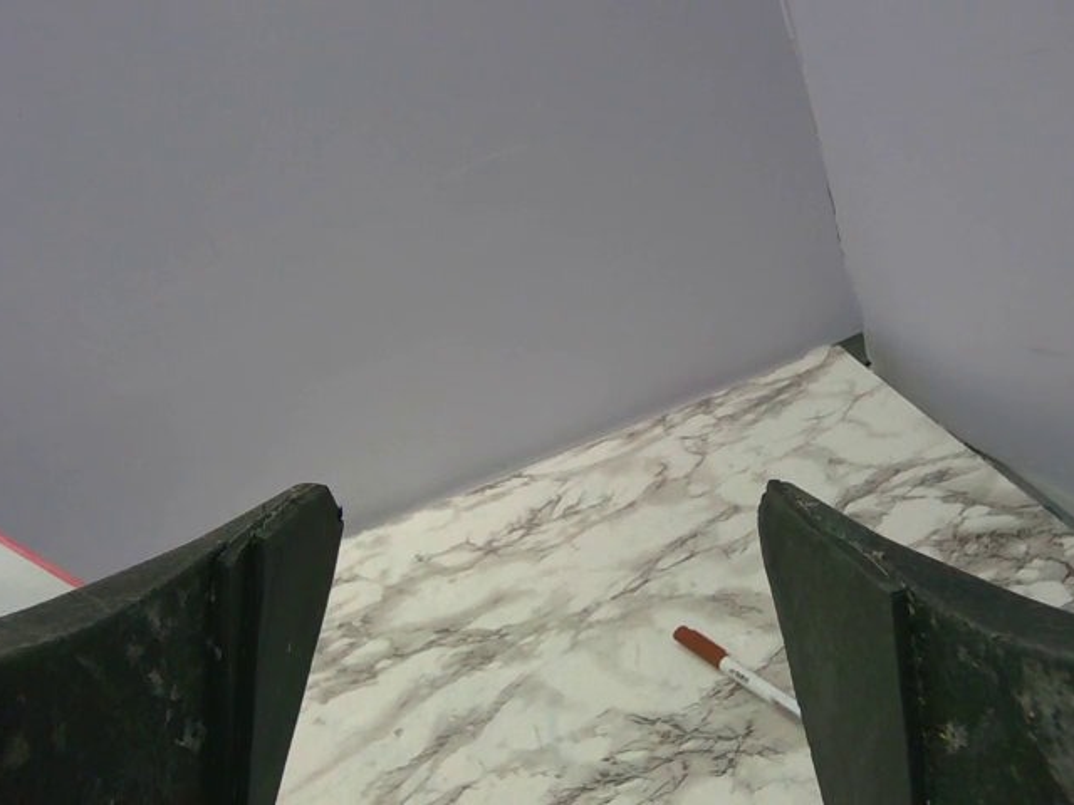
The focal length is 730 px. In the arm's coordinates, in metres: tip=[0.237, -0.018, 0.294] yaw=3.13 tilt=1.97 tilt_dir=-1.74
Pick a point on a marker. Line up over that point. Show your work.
Marker: pixel (702, 646)
Going straight down, the gripper lands: below the picture
Offset right in the picture ≈ -0.011 m
Offset up in the picture ≈ 0.225 m
Picture right, in the arm's axes = (cos(yaw), sin(yaw)) = (cos(3.13), sin(3.13)) = (-1.000, 0.012)
Picture up, in the arm's axes = (-sin(yaw), cos(yaw)) = (-0.012, -1.000)
Move = offset right × picture right + offset up × picture up = -0.011 × (-1.000, 0.012) + 0.225 × (-0.012, -1.000) = (0.008, -0.225) m
Goal = tip + move = (0.237, -0.018) + (0.008, -0.225) = (0.245, -0.243) m
Length of the move = √(0.008² + (-0.225)²) = 0.225 m
Lined up to begin with (within 0.02 m)? 0.225 ≥ 0.02, so no
